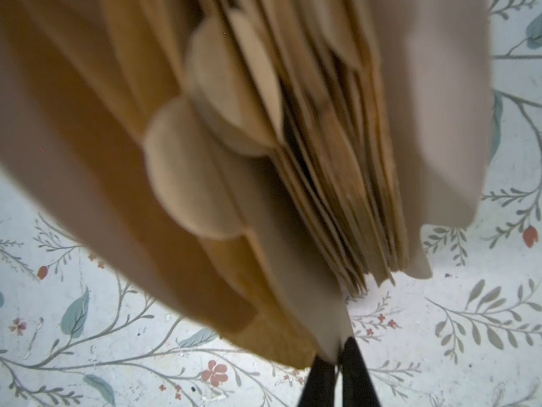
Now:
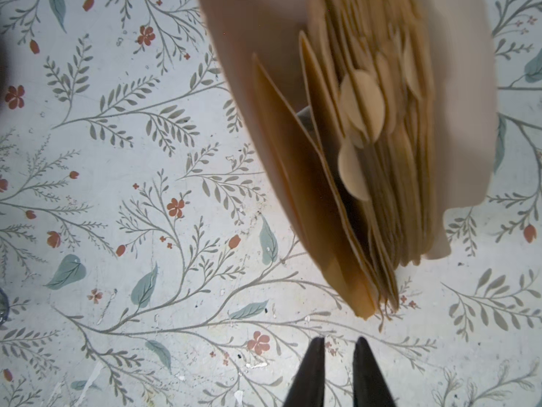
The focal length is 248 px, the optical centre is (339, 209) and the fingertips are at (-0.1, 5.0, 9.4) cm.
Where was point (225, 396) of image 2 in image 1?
out of view
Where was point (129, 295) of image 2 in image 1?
[58, 324]
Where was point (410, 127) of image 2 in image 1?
[350, 116]
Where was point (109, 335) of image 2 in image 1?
[39, 370]
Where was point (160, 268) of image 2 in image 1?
[92, 292]
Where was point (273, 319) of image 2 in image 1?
[230, 346]
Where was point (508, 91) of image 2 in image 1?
[505, 60]
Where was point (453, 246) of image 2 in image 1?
[437, 256]
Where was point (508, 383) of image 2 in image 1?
out of view
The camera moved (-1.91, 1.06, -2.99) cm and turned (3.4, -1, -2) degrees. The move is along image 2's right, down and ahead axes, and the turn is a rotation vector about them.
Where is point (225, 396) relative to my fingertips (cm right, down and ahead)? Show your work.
Match in image 1: out of view, so can't triangulate
Depth ≈ 17.7 cm
Right of the camera ≈ -8.1 cm
Down from the camera ≈ 12.5 cm
From the fingertips = (right, down, depth) - fingertips = (-8.1, 12.5, 17.7) - (-0.1, 5.0, 9.4) = (-8.0, 7.5, 8.3) cm
Is that point where the fingertips would close? no
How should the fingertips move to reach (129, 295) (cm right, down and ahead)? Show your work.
Match in image 1: (58, 324)
Lens distortion: small
Without the rotation = (58, 324) rotated by (-3.4, 1, 2) degrees = (56, 330)
Shift in x = 56 - 129 = -73 px
Pixels from centre = 56 - 339 = -283 px
Depth = (focal length × move right - pixels from centre × move ahead) / shift = (248 × (-1.91) - (-283) × (-2.99)) / (-73) = (-473.68 - 846.17) / (-73) = -1319.85 / (-73) = 18.1 cm
Right of the camera ≈ -15.4 cm
Down from the camera ≈ 5.9 cm
From the fingertips = (right, down, depth) - fingertips = (-15.4, 5.9, 18.1) - (-0.1, 5.0, 9.4) = (-15.3, 0.9, 8.7) cm
Is that point where the fingertips would close? no
